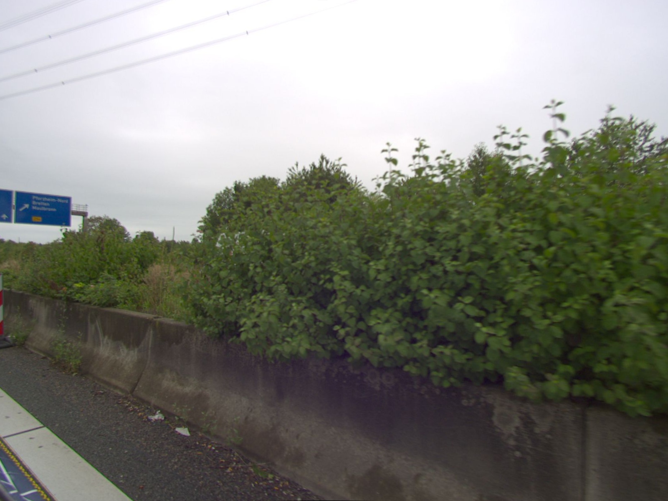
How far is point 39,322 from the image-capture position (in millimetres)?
6712

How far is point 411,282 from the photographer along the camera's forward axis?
2812mm

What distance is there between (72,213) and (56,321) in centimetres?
6414

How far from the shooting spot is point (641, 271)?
1.76 m

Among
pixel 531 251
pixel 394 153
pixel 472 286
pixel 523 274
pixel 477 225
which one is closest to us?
pixel 531 251

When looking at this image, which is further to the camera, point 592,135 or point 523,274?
point 592,135

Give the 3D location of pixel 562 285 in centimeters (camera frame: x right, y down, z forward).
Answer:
(112, 17, 207)

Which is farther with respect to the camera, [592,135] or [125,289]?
[125,289]

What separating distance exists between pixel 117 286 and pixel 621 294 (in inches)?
214

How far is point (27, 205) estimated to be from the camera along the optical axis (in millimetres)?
55622

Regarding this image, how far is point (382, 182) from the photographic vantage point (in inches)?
127

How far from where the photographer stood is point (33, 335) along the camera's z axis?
6653 mm

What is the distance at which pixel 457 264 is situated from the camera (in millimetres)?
2320

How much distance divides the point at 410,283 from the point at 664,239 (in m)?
1.35

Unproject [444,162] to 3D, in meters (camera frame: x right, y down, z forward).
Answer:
(0.82, -0.63, 3.10)

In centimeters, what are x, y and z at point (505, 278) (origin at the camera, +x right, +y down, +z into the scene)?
(86, 13, 211)

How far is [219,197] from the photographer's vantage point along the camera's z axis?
173 ft

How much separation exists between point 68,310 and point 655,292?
6572 millimetres

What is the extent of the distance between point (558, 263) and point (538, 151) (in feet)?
2.69

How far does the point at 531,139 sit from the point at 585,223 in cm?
67

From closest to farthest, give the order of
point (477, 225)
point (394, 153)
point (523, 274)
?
point (523, 274) < point (477, 225) < point (394, 153)

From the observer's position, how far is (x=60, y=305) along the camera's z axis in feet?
20.4

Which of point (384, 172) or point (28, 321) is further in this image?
point (28, 321)
